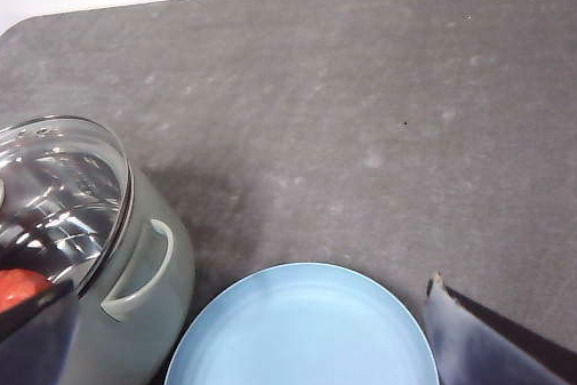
1. What two moves in the plane perpendicular to the gripper's axis would put the TCP in line with the plate seen at column 299, row 378? (Unit: mm) Number only. Count right and up as positive.
(+36, -200)
2. left or right for the pumpkin seen at column 3, row 288
left
3. fingertips to the pumpkin seen at column 3, row 288, forward component along the gripper's axis only? (Unit: mm) Number only.
231
4. how far ahead along the gripper direction is the plate seen at column 299, row 378
(Unit: mm) Number only.
199
